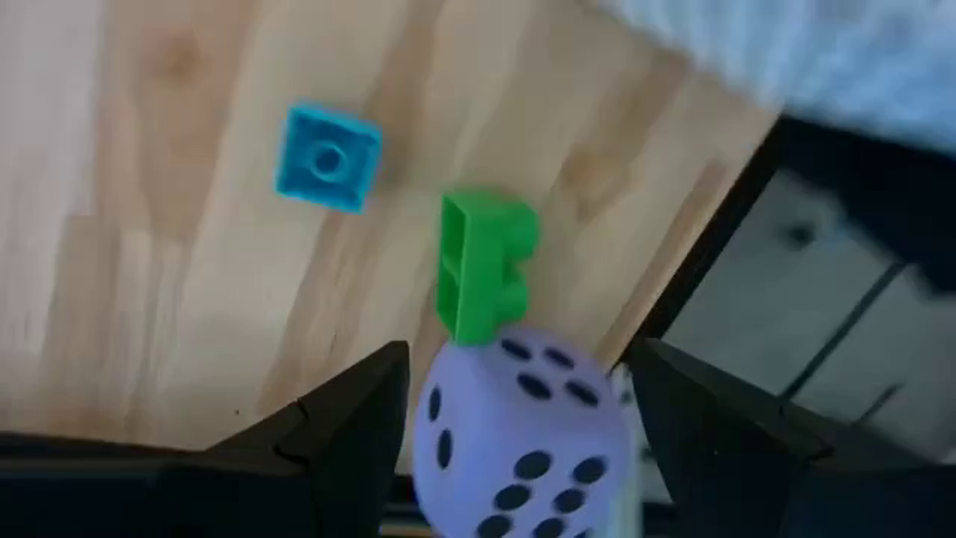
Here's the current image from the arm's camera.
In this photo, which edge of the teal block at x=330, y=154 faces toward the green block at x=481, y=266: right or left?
right
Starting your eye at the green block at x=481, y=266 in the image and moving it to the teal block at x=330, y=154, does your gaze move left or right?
left
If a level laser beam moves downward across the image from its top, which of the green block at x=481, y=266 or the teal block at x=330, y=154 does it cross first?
the teal block
